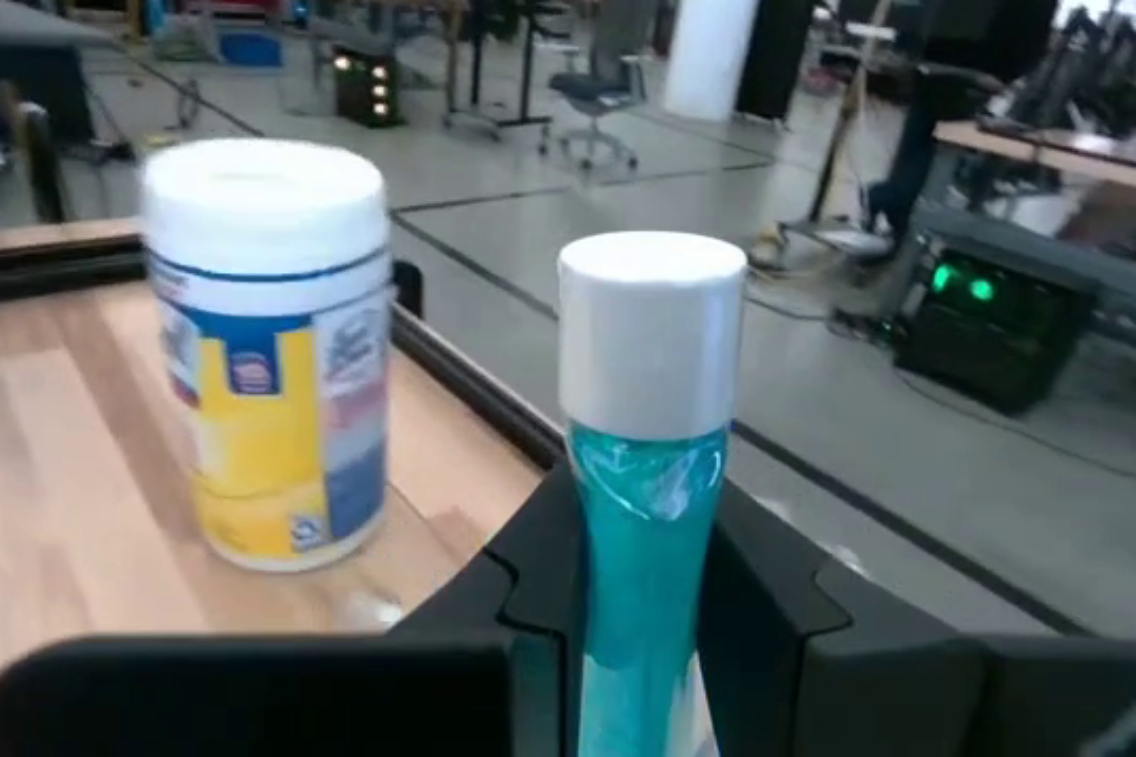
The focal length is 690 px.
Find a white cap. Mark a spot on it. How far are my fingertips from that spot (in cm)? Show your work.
Where the fingertips would meet: at (637, 495), depth ≈ 10.9 cm
White cap: at (651, 283), depth ≈ 7.7 cm
Ahead = object depth - fingertip depth = 7.7 - 10.9 = -3.2 cm
Right of the fingertips ≈ -0.1 cm
Down from the fingertips ≈ -2.9 cm
Straight-line distance = sqrt(ahead^2 + right^2 + down^2) = sqrt((-3.2)^2 + (-0.1)^2 + (-2.9)^2) = 4.3 cm
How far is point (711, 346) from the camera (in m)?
0.080
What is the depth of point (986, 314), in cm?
251.8
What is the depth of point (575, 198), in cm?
408.2
